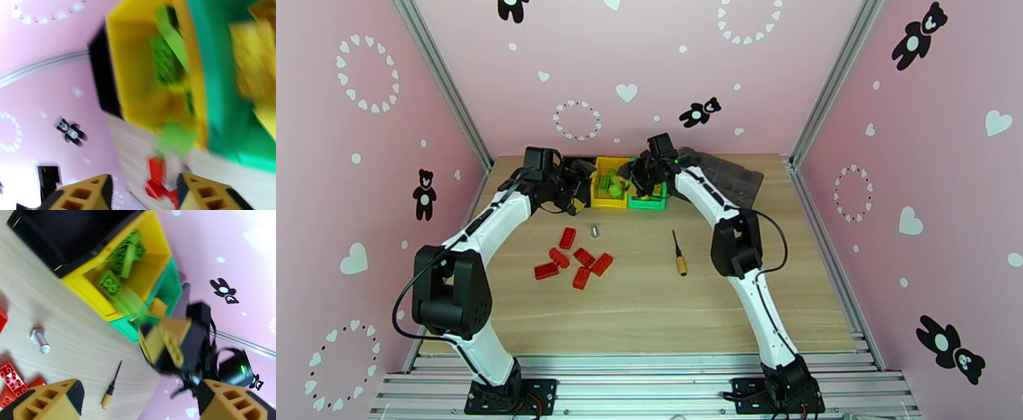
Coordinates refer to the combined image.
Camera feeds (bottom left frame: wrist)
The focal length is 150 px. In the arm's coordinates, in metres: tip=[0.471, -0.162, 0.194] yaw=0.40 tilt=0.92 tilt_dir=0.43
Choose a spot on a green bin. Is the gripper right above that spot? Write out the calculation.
Green bin: at (172, 284)
Spot straight below the gripper: (45, 317)
Offset right in the picture ≈ 0.284 m
Offset up in the picture ≈ 0.005 m
Picture right, in the arm's axes = (cos(yaw), sin(yaw)) = (cos(0.40), sin(0.40)) = (0.921, 0.389)
Picture up, in the arm's axes = (-sin(yaw), cos(yaw)) = (-0.389, 0.921)
Move = offset right * picture right + offset up * picture up = 0.284 * (0.921, 0.389) + 0.005 * (-0.389, 0.921) = (0.260, 0.115) m
Goal = tip + move = (0.471, -0.162) + (0.260, 0.115) = (0.731, -0.047) m
Distance to move = sqrt(0.260^2 + 0.115^2) = 0.284 m
Lined up (within 0.02 m)? 0.284 >= 0.02, so no
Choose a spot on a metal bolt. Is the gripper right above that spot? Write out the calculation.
Metal bolt: at (40, 340)
Spot straight below the gripper: (45, 317)
Offset right in the picture ≈ -0.025 m
Offset up in the picture ≈ -0.015 m
Picture right, in the arm's axes = (cos(yaw), sin(yaw)) = (cos(0.40), sin(0.40)) = (0.921, 0.389)
Picture up, in the arm's axes = (-sin(yaw), cos(yaw)) = (-0.389, 0.921)
Move = offset right * picture right + offset up * picture up = -0.025 * (0.921, 0.389) + (-0.015) * (-0.389, 0.921) = (-0.017, -0.024) m
Goal = tip + move = (0.471, -0.162) + (-0.017, -0.024) = (0.454, -0.186) m
Distance to move = sqrt((-0.017)^2 + (-0.024)^2) = 0.029 m
Lined up (within 0.02 m)? 0.029 >= 0.02, so no
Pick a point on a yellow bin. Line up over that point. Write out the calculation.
Yellow bin: at (86, 287)
Spot straight below the gripper: (45, 317)
Offset right in the picture ≈ 0.056 m
Offset up in the picture ≈ 0.037 m
Picture right, in the arm's axes = (cos(yaw), sin(yaw)) = (cos(0.40), sin(0.40)) = (0.921, 0.389)
Picture up, in the arm's axes = (-sin(yaw), cos(yaw)) = (-0.389, 0.921)
Move = offset right * picture right + offset up * picture up = 0.056 * (0.921, 0.389) + 0.037 * (-0.389, 0.921) = (0.037, 0.056) m
Goal = tip + move = (0.471, -0.162) + (0.037, 0.056) = (0.508, -0.106) m
Distance to move = sqrt(0.037^2 + 0.056^2) = 0.067 m
Lined up already (within 0.02 m)? 0.067 >= 0.02, so no
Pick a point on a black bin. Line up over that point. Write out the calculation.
Black bin: at (69, 234)
Spot straight below the gripper: (45, 317)
Offset right in the picture ≈ 0.054 m
Offset up in the picture ≈ 0.120 m
Picture right, in the arm's axes = (cos(yaw), sin(yaw)) = (cos(0.40), sin(0.40)) = (0.921, 0.389)
Picture up, in the arm's axes = (-sin(yaw), cos(yaw)) = (-0.389, 0.921)
Move = offset right * picture right + offset up * picture up = 0.054 * (0.921, 0.389) + 0.120 * (-0.389, 0.921) = (0.003, 0.132) m
Goal = tip + move = (0.471, -0.162) + (0.003, 0.132) = (0.474, -0.030) m
Distance to move = sqrt(0.003^2 + 0.132^2) = 0.132 m
Lined up already (within 0.02 m)? 0.132 >= 0.02, so no
